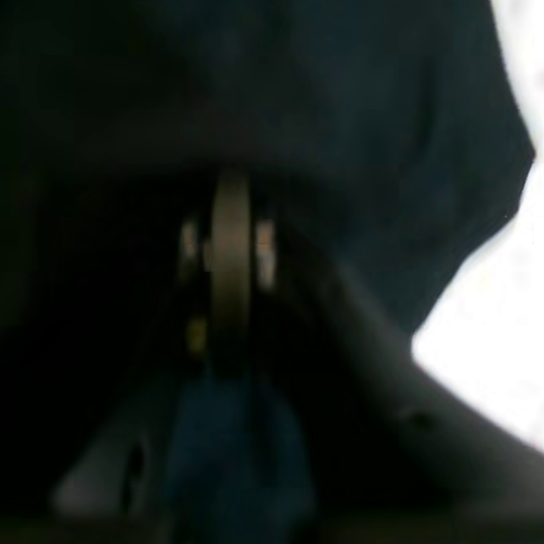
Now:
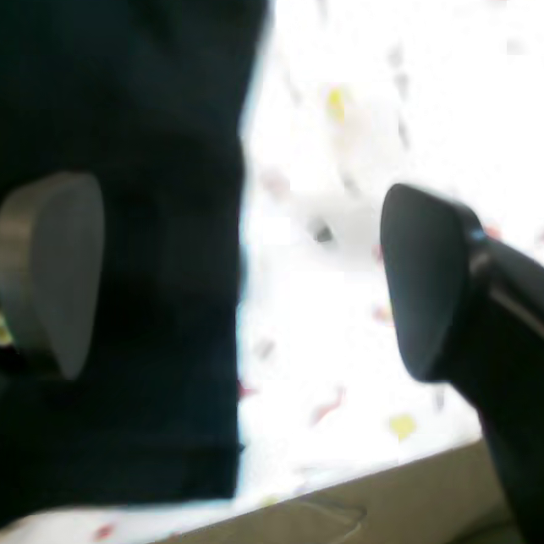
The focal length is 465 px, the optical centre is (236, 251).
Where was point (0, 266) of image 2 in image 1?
moved
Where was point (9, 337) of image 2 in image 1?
on the gripper
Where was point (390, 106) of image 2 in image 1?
[509, 293]
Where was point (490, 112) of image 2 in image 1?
out of view
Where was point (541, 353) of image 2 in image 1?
on the gripper
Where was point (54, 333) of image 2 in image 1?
on the gripper
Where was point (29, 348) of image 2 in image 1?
on the gripper
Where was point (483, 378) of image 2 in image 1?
on the gripper
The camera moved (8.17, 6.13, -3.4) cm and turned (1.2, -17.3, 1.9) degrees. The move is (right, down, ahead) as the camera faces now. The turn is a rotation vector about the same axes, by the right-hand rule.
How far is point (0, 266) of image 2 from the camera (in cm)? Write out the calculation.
Match in image 1: it moved, so can't triangulate
Depth ≈ 7.0 cm
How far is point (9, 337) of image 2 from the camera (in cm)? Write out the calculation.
Match in image 1: it moves with the camera, so can't triangulate
Depth ≈ 7.5 cm
